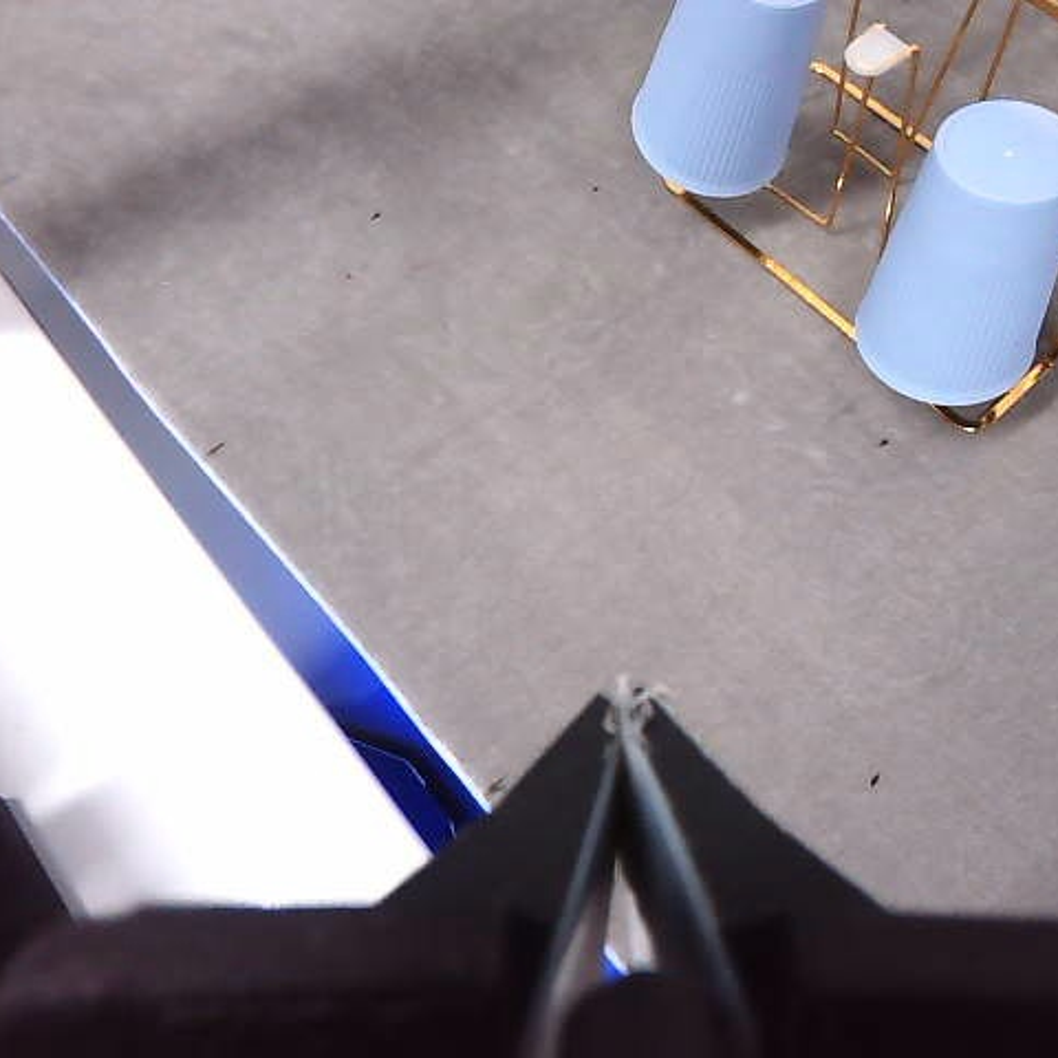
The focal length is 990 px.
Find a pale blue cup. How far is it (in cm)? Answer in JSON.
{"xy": [955, 303], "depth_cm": 39.7}
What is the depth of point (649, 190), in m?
0.550
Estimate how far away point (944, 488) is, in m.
0.479
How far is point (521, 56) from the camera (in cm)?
58.8
